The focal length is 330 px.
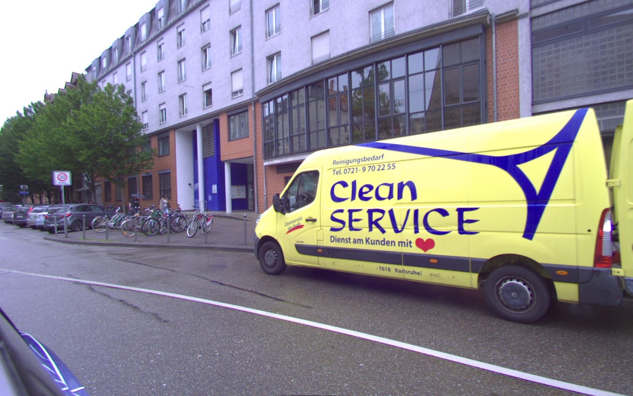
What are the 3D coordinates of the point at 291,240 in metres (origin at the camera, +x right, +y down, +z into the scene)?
(-0.37, 0.80, 6.18)

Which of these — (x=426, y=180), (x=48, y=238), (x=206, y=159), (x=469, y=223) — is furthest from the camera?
(x=206, y=159)

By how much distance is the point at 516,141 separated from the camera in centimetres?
397

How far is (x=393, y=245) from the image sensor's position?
4.86 metres

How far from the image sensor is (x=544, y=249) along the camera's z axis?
369 centimetres

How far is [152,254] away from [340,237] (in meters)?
7.09

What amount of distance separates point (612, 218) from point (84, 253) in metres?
12.8

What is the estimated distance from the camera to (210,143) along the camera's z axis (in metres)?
26.0

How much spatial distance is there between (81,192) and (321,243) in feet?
152

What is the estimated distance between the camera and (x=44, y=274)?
730 centimetres

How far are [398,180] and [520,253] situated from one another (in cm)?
179

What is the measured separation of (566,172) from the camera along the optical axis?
3623 millimetres

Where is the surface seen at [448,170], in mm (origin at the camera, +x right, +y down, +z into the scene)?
(1850, -345, 4439)

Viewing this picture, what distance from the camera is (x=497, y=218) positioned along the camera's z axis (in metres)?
4.00

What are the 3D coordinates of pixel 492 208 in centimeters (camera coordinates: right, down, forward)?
(222, 14, 404)

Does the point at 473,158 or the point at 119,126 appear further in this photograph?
the point at 119,126

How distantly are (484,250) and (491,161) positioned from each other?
1093mm

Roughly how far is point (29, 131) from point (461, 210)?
51.3 metres

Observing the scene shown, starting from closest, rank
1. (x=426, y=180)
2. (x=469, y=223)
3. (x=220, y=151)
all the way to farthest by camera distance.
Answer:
(x=469, y=223) → (x=426, y=180) → (x=220, y=151)

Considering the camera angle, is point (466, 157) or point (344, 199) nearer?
point (466, 157)

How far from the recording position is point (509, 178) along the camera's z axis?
397cm

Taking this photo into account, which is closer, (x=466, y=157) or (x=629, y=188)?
(x=629, y=188)

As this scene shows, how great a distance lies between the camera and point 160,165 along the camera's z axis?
29.4 m
